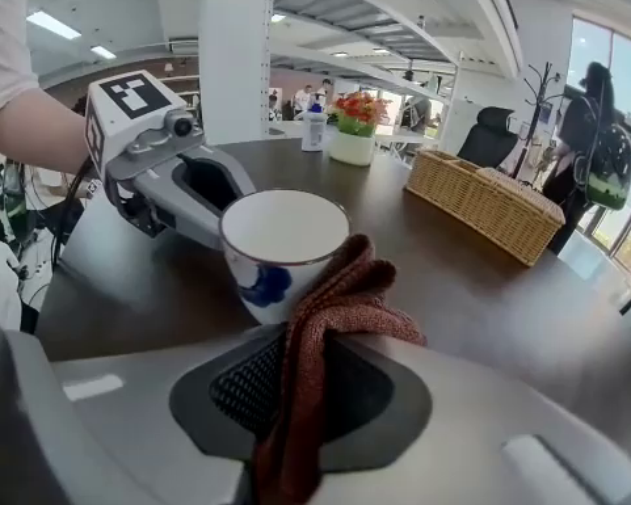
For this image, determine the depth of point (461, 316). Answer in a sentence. Point (461, 316) lies at roughly 182 mm from the camera.
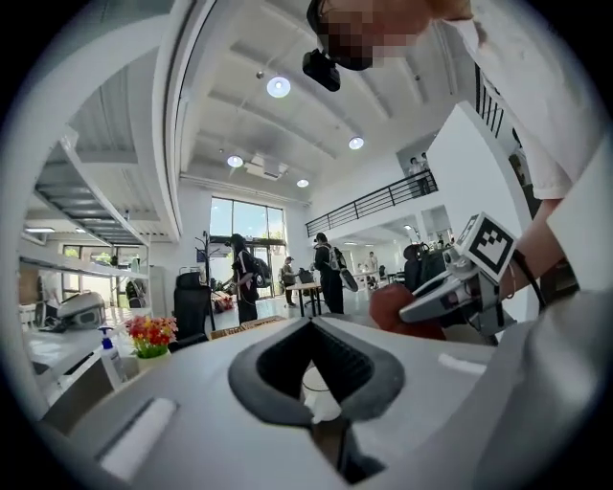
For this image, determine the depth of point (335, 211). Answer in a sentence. Point (335, 211) lies at roughly 5998 mm from the camera.
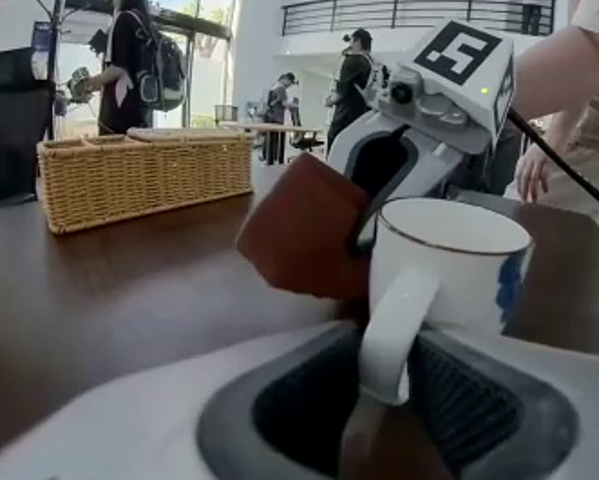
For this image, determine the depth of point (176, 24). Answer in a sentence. Point (176, 24) lies at roughly 4183 mm from the camera.
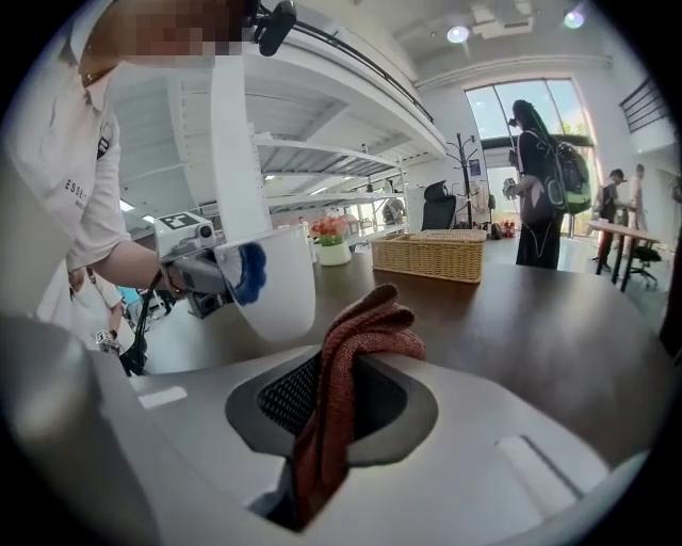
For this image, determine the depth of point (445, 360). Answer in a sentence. Point (445, 360) lies at roughly 156 mm from the camera.
